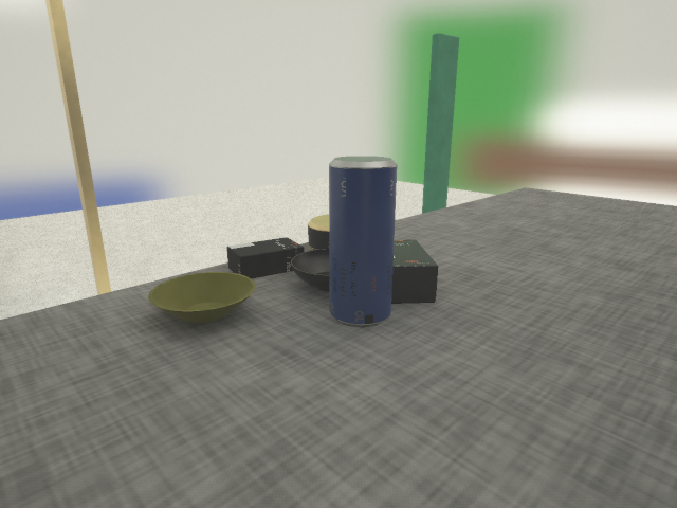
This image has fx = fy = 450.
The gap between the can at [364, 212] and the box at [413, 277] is 7 mm.
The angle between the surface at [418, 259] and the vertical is 90 deg.
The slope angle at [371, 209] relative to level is 90 deg.
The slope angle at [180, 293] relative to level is 41 deg.
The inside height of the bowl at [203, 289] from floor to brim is 20 mm.
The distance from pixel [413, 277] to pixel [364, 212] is 101 mm.
